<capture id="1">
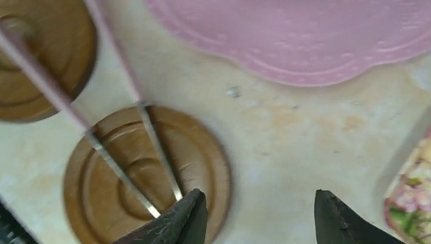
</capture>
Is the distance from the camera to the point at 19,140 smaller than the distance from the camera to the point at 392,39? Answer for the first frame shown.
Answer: no
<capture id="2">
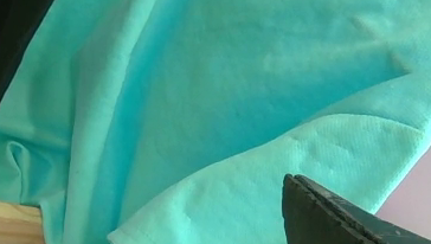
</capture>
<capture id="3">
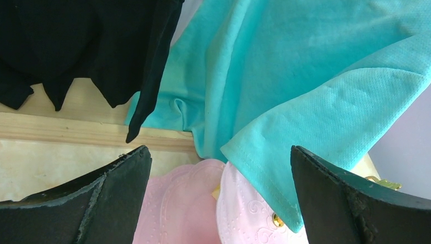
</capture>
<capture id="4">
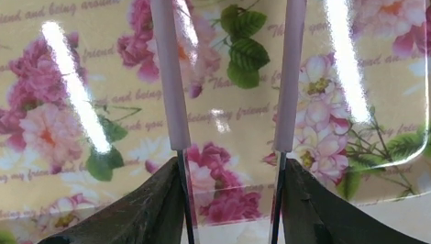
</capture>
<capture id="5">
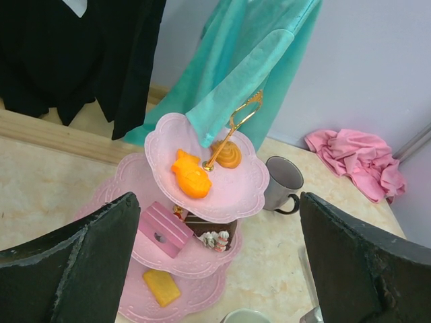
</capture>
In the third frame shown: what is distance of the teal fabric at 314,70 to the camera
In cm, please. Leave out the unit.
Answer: 23.5
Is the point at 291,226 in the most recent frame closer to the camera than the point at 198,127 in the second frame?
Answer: no
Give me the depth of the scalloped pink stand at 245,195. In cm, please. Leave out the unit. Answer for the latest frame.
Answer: 33.9
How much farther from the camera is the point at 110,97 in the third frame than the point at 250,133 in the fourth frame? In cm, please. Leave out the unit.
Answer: 16.3
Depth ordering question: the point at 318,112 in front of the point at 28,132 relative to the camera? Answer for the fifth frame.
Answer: no
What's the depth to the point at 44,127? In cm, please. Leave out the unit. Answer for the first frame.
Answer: 27.5
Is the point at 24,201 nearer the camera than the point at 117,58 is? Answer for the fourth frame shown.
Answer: no
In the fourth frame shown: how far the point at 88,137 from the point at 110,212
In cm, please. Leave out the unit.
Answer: 11.2
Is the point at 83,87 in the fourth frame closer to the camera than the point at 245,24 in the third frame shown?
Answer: yes
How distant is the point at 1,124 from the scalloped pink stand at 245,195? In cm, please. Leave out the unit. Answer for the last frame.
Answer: 42.5
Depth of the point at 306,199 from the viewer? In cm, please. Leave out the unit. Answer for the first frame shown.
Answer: 24.0
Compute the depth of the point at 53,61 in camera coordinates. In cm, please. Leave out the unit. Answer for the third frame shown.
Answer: 32.1
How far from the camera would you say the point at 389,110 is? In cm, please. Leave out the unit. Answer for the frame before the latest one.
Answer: 17.7
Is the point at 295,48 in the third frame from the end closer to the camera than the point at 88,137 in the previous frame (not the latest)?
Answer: no
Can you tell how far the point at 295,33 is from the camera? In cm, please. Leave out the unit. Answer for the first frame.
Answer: 25.5
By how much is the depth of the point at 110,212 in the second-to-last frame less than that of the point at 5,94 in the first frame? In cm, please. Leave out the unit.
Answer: 17.9
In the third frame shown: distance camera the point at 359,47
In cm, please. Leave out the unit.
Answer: 19.0
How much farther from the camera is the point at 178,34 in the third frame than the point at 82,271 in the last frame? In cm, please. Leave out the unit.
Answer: 39.6
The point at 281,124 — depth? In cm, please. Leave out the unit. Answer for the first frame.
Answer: 25.1
